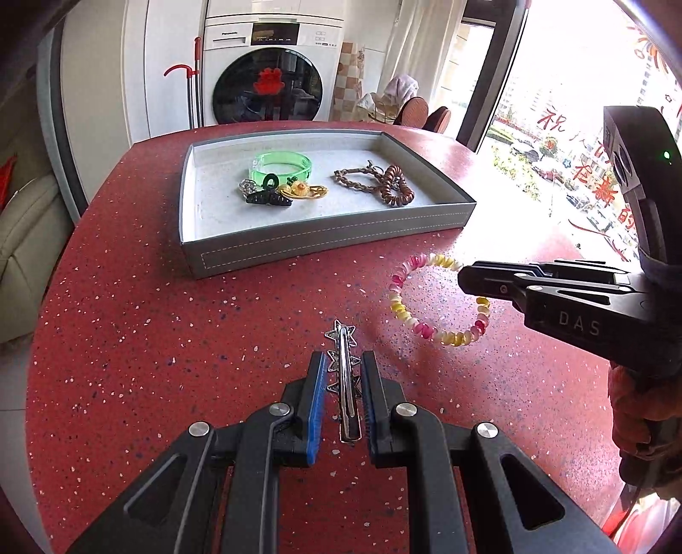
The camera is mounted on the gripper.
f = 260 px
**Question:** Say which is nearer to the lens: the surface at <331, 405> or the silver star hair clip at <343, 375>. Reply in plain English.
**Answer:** Out of the surface at <331, 405> and the silver star hair clip at <343, 375>, closest to the camera is the silver star hair clip at <343, 375>.

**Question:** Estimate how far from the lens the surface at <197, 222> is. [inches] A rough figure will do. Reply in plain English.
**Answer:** From the viewpoint of this photo, the surface at <197, 222> is 8 inches away.

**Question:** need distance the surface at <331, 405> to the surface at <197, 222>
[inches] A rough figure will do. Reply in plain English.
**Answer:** distance from the surface at <331, 405> to the surface at <197, 222> is roughly 8 inches

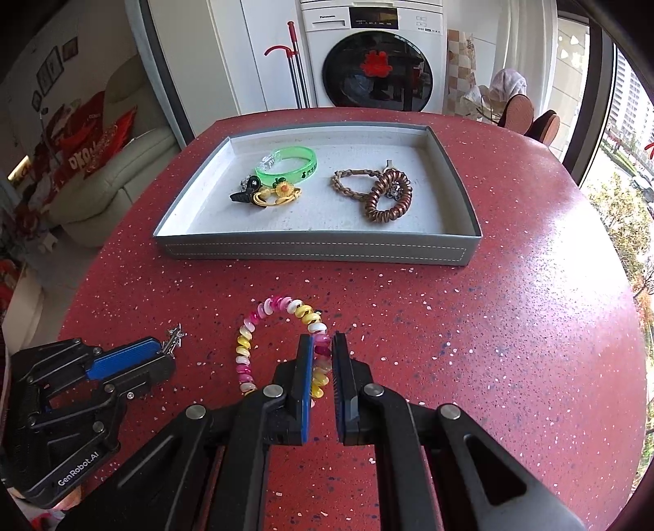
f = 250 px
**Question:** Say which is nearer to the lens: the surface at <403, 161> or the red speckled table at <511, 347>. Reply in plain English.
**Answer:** Out of the surface at <403, 161> and the red speckled table at <511, 347>, closest to the camera is the red speckled table at <511, 347>.

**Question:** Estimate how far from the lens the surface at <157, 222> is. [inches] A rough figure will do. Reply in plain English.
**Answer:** From the viewpoint of this photo, the surface at <157, 222> is 11 inches away.

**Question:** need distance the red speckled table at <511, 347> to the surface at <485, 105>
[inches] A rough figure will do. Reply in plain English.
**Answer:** distance from the red speckled table at <511, 347> to the surface at <485, 105> is roughly 37 inches

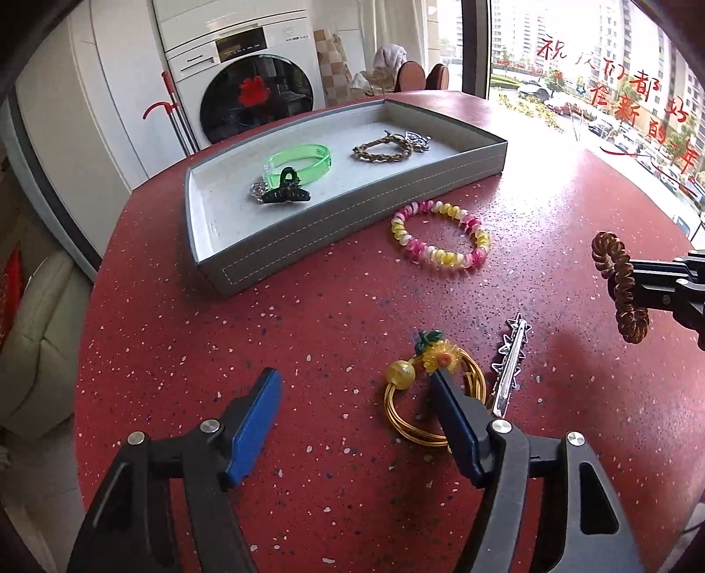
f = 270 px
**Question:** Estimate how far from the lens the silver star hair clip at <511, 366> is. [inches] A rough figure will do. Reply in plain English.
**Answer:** From the viewpoint of this photo, the silver star hair clip at <511, 366> is 4 inches away.

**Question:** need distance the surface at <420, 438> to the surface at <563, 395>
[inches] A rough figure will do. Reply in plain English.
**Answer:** distance from the surface at <420, 438> to the surface at <563, 395> is roughly 3 inches

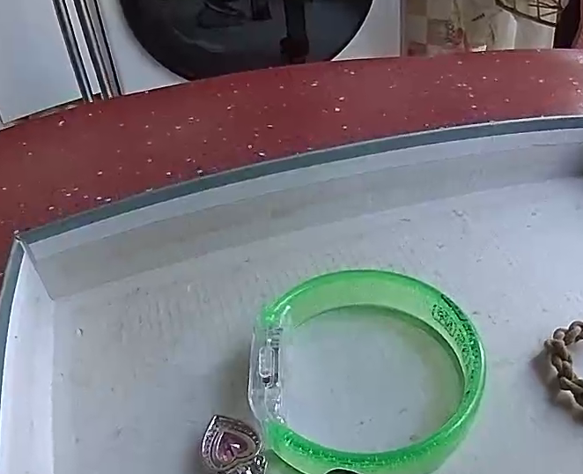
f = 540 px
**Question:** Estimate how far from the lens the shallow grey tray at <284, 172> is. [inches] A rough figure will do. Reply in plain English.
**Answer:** From the viewpoint of this photo, the shallow grey tray at <284, 172> is 8 inches away.

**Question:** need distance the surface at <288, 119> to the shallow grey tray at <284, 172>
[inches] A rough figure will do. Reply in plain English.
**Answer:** distance from the surface at <288, 119> to the shallow grey tray at <284, 172> is roughly 4 inches

